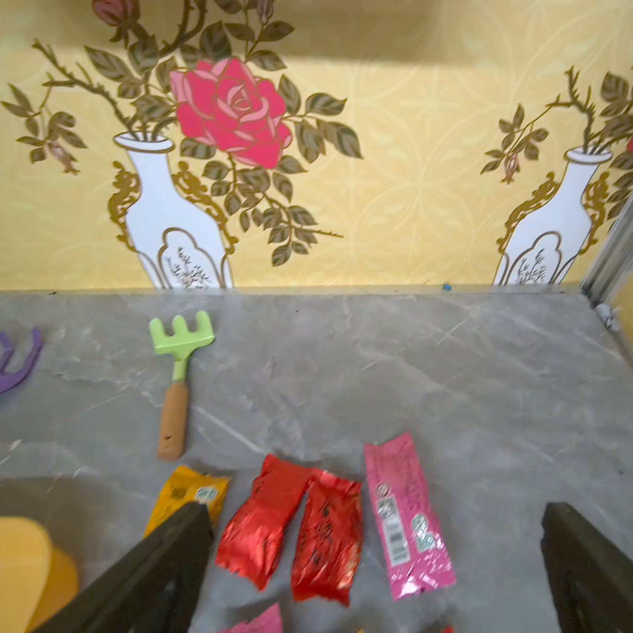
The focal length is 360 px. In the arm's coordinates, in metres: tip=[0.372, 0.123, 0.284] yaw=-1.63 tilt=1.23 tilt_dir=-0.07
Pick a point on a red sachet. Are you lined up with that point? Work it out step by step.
Red sachet: at (249, 555)
Where the gripper would land if lowered vertically: (363, 630)
Offset right in the picture ≈ -0.102 m
Offset up in the picture ≈ 0.045 m
Picture right, in the arm's axes = (cos(yaw), sin(yaw)) = (cos(-1.63), sin(-1.63)) = (-0.059, -0.998)
Picture up, in the arm's axes = (-sin(yaw), cos(yaw)) = (0.998, -0.059)
Move = offset right * picture right + offset up * picture up = -0.102 * (-0.059, -0.998) + 0.045 * (0.998, -0.059) = (0.051, 0.099) m
New position = tip + move = (0.372, 0.123) + (0.051, 0.099) = (0.423, 0.222) m
Length of the move = sqrt(0.051^2 + 0.099^2) = 0.111 m
Lined up (within 0.02 m)? 0.111 >= 0.02, so no
